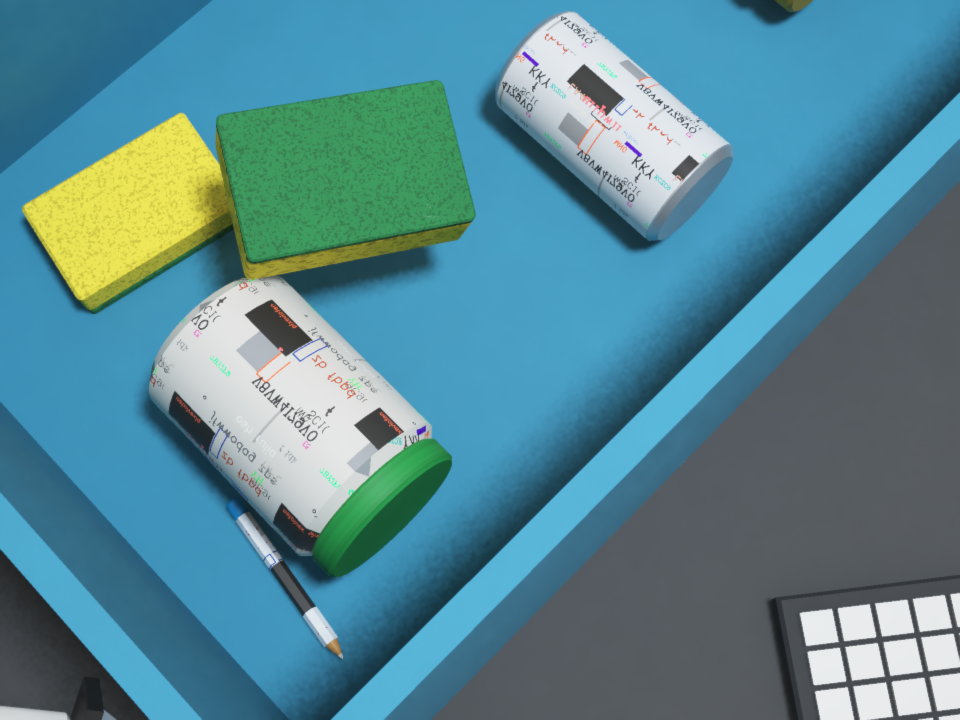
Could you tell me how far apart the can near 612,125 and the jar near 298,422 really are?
8.9 in
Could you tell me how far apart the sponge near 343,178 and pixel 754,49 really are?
11.2 in
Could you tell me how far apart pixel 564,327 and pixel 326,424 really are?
6.5 in
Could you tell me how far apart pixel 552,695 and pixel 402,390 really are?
7.0 in
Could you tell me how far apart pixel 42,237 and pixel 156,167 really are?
2.8 in
